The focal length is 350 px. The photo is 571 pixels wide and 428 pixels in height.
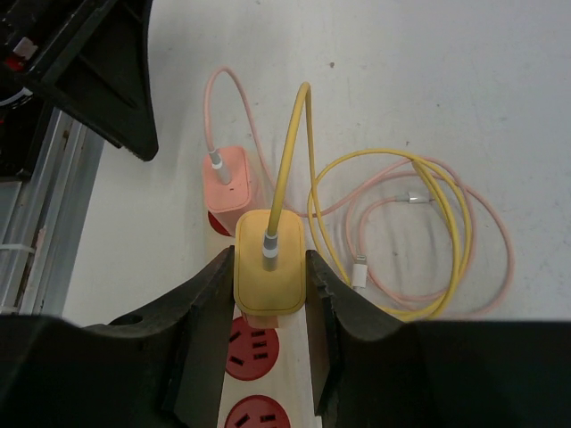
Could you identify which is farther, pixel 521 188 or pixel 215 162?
pixel 521 188

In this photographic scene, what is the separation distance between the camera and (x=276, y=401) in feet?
0.639

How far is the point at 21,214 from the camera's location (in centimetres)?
30.0

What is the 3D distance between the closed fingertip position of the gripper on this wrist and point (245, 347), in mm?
84

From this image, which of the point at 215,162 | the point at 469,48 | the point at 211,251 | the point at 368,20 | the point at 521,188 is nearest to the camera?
the point at 215,162

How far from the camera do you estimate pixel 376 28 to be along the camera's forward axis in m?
0.337

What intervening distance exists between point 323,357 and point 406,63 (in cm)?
30.8

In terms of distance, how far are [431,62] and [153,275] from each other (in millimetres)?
300

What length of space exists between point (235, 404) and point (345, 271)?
0.112 m

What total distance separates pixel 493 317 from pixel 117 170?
12.26 inches

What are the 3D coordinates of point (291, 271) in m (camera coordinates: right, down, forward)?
(0.002, 0.020, 0.134)

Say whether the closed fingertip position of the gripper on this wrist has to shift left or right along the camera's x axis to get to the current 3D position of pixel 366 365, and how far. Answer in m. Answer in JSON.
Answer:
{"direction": "right", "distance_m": 0.018}

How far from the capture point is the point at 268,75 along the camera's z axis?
32.7cm

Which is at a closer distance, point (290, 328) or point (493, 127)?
point (290, 328)

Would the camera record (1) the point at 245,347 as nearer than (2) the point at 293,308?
No

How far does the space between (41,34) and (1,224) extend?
20.0 centimetres

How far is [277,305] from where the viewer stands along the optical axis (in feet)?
0.426

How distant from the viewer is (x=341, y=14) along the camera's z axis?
349 millimetres

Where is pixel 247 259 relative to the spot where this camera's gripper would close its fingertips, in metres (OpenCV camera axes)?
(-0.008, -0.001, -0.015)

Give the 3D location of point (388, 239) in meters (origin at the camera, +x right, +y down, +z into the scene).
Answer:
(0.075, 0.015, 0.255)

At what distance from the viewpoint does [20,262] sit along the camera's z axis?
11.17 inches

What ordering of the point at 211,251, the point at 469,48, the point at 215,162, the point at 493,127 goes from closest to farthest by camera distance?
1. the point at 215,162
2. the point at 211,251
3. the point at 493,127
4. the point at 469,48

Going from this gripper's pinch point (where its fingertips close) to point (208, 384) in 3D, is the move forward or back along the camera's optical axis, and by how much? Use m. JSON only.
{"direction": "back", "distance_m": 0.052}

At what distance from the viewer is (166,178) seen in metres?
0.293

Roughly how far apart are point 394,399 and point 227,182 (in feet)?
0.550

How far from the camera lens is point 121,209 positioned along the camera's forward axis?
286 mm

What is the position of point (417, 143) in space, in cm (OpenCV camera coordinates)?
(10.7, -6.2, 28.4)
